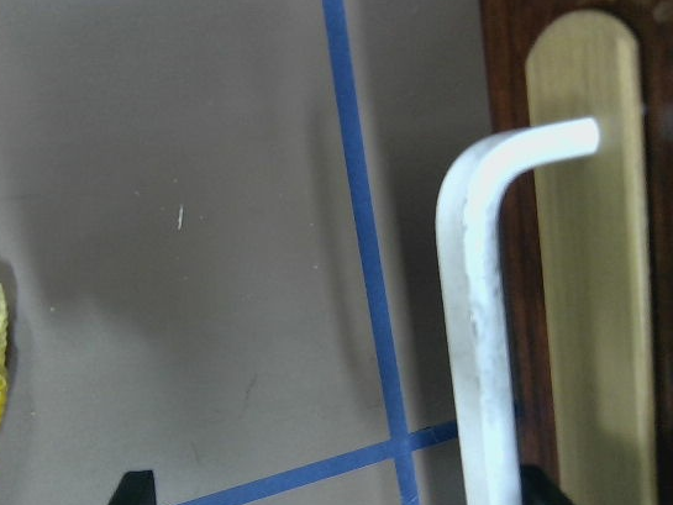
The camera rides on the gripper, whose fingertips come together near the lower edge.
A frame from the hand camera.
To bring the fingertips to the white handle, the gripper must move 26 mm to the right, 81 mm up and 41 mm back.
